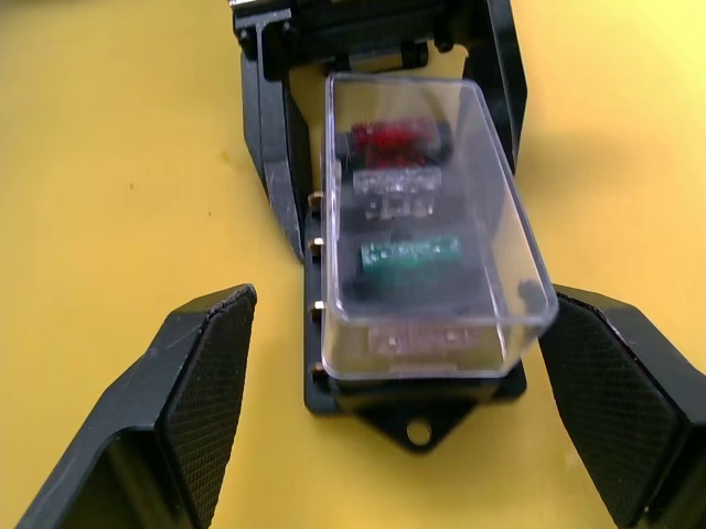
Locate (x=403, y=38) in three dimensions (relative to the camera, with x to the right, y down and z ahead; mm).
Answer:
(16, -74, 144)

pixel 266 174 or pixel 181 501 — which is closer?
pixel 181 501

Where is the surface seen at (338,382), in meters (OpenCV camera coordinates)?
(-0.003, 0.024, 0.086)

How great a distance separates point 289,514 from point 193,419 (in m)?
0.04

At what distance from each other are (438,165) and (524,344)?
5.5 centimetres

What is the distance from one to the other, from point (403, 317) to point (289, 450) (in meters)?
0.05

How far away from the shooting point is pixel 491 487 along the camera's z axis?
92mm

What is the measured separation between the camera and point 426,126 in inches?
4.57

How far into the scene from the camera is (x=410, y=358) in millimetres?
82

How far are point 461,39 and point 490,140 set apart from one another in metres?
0.06

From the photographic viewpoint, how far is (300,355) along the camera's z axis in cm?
10.9

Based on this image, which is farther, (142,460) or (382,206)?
(382,206)

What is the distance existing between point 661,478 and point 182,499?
69mm

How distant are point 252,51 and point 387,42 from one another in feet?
0.15

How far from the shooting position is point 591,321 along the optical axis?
0.250ft

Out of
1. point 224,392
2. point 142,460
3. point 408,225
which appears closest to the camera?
point 142,460

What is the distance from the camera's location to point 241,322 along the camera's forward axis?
91 mm

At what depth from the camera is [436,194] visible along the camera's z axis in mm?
110

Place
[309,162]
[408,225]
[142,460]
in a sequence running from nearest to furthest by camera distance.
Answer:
1. [142,460]
2. [408,225]
3. [309,162]

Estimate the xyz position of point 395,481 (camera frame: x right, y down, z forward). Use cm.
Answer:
(0.9, 4.9, 9.6)

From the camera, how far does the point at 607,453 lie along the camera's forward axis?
73 mm

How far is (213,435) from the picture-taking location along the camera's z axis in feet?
0.24

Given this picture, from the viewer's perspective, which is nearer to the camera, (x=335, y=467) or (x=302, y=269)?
(x=335, y=467)
